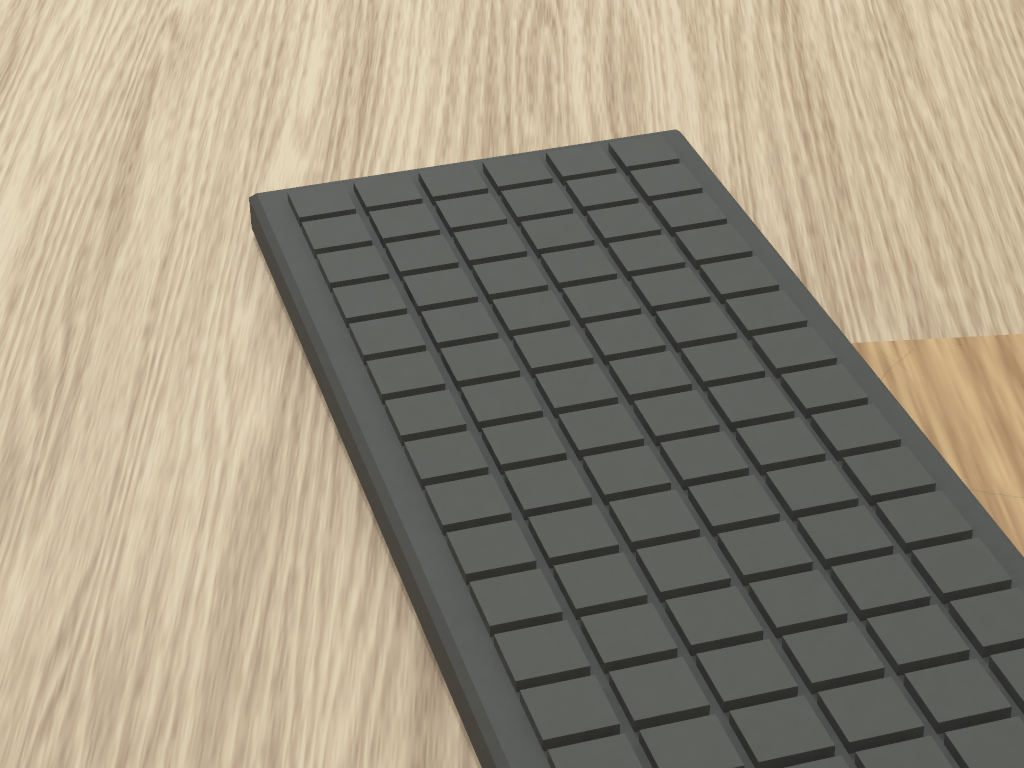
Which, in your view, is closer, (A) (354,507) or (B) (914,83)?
(A) (354,507)

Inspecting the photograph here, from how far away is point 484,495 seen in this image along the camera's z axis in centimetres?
53.9

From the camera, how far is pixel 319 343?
0.604 m

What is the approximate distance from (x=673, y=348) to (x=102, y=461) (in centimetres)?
14.5

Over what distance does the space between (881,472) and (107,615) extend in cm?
17.9

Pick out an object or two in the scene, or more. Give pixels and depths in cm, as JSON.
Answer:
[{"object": "keyboard", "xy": [645, 473], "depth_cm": 54.5}]

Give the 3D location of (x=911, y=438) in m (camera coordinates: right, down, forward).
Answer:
(0.094, 0.013, 0.561)

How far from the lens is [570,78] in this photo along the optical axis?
765mm

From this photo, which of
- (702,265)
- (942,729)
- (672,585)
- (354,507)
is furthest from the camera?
(702,265)

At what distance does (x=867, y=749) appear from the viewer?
46.4 cm

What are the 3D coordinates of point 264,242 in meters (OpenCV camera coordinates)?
(-0.069, -0.039, 0.659)

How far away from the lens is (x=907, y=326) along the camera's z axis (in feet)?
2.070

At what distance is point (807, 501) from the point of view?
0.535 meters

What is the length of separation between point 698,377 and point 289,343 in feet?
0.380

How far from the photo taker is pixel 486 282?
62.1 cm

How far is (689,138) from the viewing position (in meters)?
0.727

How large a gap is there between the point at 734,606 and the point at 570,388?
93 millimetres

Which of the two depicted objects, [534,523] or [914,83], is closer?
[534,523]
